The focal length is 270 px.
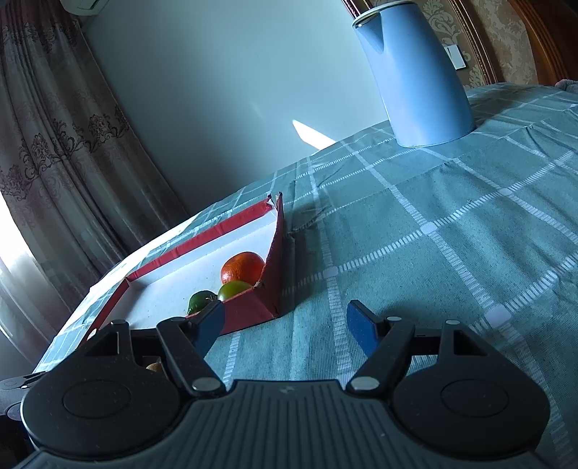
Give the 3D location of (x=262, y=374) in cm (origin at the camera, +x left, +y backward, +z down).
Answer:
(1.6, -16.3, 8.8)

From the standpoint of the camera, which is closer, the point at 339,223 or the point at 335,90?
the point at 339,223

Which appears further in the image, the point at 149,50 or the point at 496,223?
the point at 149,50

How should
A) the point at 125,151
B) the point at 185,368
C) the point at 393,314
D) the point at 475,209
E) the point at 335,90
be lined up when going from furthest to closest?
the point at 125,151
the point at 335,90
the point at 475,209
the point at 393,314
the point at 185,368

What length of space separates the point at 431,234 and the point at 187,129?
4.090 feet

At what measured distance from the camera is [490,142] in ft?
0.837

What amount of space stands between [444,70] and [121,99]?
1501 mm

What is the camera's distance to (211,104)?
1058mm

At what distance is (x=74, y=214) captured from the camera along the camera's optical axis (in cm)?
83.9

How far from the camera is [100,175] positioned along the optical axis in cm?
97.5

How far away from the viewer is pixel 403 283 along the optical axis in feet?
0.554

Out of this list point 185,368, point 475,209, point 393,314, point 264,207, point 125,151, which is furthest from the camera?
point 125,151

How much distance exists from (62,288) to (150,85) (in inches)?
40.13

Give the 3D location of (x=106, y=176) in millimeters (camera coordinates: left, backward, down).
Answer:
(867, -1069, -316)

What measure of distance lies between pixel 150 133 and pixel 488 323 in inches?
59.02

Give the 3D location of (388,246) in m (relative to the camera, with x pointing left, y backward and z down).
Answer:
(-0.083, -0.210, 0.004)

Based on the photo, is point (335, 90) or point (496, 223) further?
point (335, 90)

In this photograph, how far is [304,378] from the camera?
5.68 inches

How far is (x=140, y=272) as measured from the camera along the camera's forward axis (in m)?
0.419

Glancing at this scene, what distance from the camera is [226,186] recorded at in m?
1.275

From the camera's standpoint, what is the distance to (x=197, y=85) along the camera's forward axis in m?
1.020

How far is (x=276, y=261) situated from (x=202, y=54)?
3.742 feet

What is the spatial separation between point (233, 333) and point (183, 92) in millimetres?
1215
